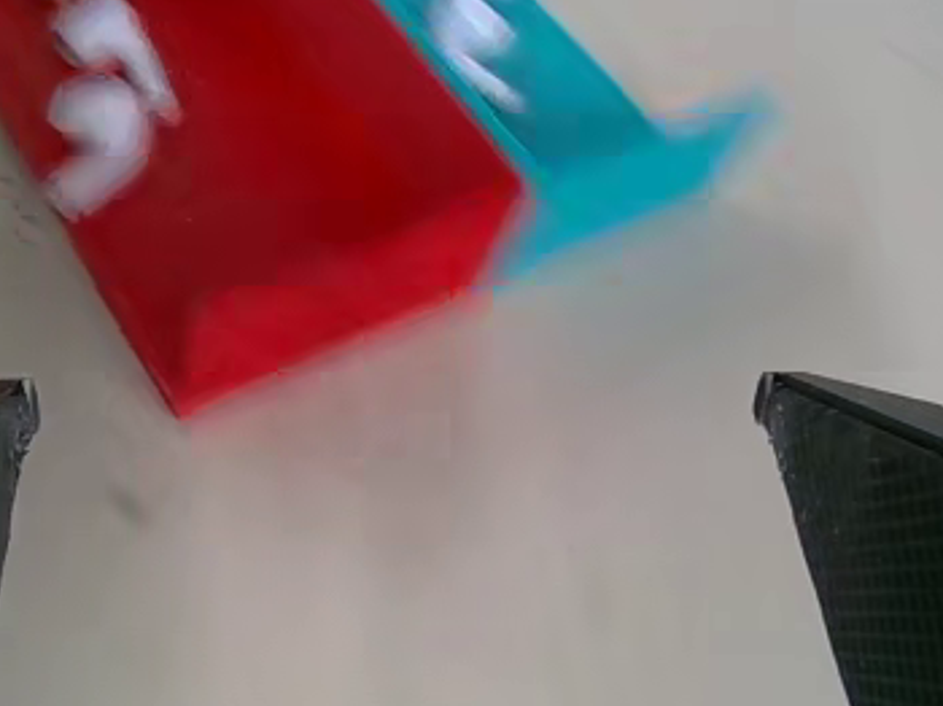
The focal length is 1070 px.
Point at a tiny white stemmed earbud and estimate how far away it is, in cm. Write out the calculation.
Pixel: (98, 30)
Endpoints: (72, 3), (177, 108)
Size in pixels = √((177 − 72)² + (108 − 3)²) = 148 px
Actual size ≈ 3.7 cm
Distance from the camera = focal length × actual size ÷ size in pixels = 1070 × 3.7 ÷ 148 = 26.8 cm
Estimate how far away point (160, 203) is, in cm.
24.9
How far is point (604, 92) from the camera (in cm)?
30.0
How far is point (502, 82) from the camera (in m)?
0.29
